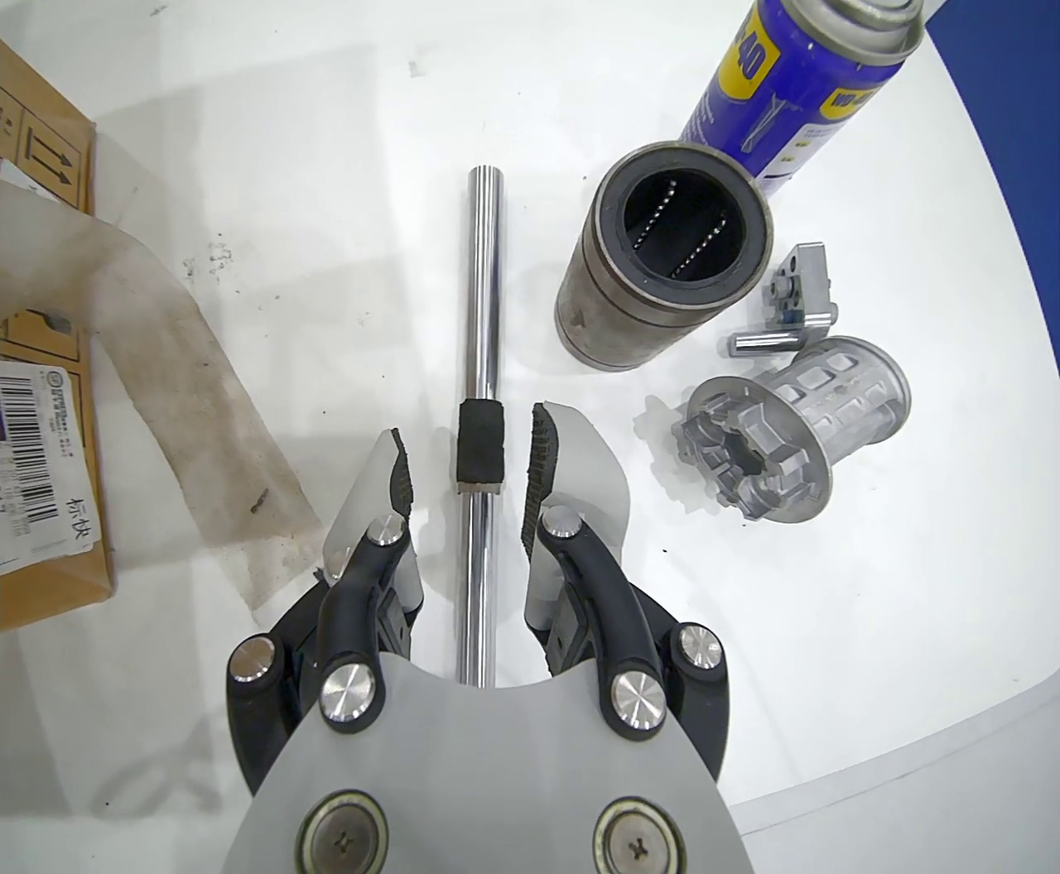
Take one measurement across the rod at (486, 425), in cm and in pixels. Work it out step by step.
Physical span ≈ 1.7 cm
Edge pixels: (459, 425), (504, 426)
Apparent span = sqrt((504 - 459)^2 + (426 - 425)^2) = 45 px
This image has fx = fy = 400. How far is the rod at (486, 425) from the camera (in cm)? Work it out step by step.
Depth = focal length * physical span / apparent span = 400 * 1.7 / 45 = 15.1 cm
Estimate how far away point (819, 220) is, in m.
0.18
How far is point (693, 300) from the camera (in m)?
0.11
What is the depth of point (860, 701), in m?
0.16
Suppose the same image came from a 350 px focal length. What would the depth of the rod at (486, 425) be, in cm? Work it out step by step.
Depth = focal length * physical span / apparent span = 350 * 1.7 / 45 = 13.2 cm
